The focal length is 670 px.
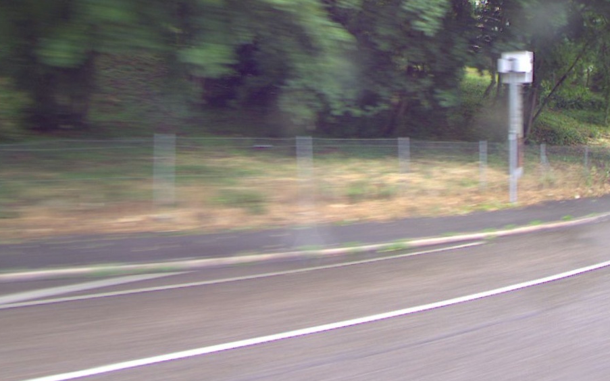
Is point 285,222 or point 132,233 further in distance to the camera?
point 285,222

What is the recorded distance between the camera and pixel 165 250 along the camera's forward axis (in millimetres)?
8424

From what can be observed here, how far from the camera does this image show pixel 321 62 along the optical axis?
10.3 metres

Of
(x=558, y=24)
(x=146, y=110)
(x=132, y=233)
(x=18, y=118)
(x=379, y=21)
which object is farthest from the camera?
(x=146, y=110)

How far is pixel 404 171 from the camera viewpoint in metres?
14.0

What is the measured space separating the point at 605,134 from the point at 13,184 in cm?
2237

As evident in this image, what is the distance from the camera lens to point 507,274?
7873mm

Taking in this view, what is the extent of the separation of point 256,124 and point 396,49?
4.29m

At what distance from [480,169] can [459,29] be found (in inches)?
129

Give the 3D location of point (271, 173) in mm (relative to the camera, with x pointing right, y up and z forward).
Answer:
(-597, 301, 11955)

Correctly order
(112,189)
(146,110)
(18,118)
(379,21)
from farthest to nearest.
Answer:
(146,110)
(379,21)
(18,118)
(112,189)

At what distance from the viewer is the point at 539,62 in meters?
20.3

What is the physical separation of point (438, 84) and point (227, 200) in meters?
7.98

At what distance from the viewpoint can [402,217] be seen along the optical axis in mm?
11643

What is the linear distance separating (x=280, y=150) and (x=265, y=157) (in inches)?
66.0

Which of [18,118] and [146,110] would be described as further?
[146,110]

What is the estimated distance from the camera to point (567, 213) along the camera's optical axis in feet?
42.4

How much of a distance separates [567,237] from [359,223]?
3313 mm

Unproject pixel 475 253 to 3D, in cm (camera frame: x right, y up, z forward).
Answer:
(234, -82, 922)

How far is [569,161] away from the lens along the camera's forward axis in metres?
18.9

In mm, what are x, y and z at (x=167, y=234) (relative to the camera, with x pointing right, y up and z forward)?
(-1899, -570, 9261)

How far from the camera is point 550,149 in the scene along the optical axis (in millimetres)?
20977

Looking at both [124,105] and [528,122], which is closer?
[124,105]
